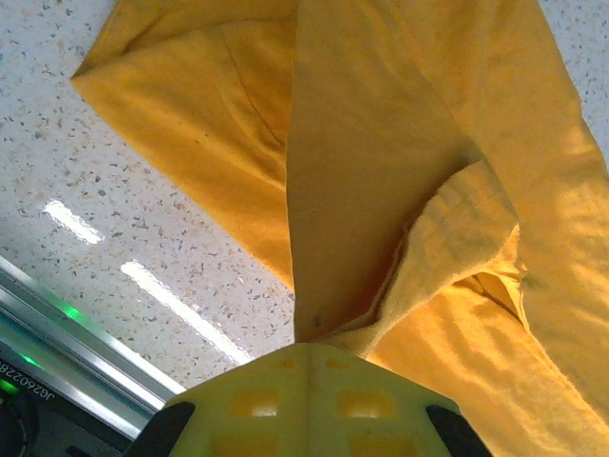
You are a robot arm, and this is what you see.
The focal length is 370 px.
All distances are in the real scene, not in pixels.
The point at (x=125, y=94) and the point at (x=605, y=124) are 11.9 inches apart.
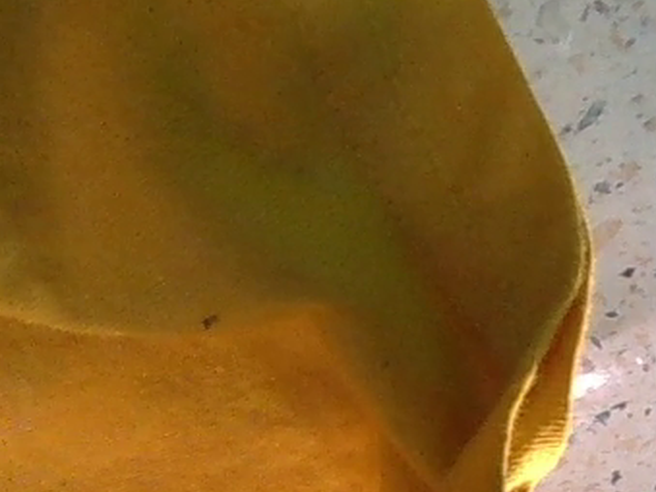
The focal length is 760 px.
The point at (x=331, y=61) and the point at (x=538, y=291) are 1.6 inches apart.
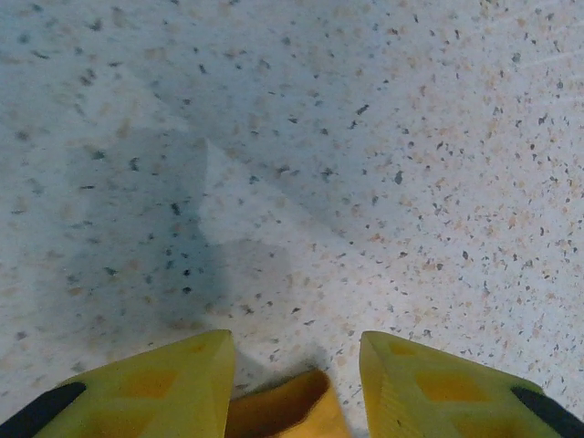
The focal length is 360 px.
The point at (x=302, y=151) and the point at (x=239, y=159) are 0.8 inches apart.
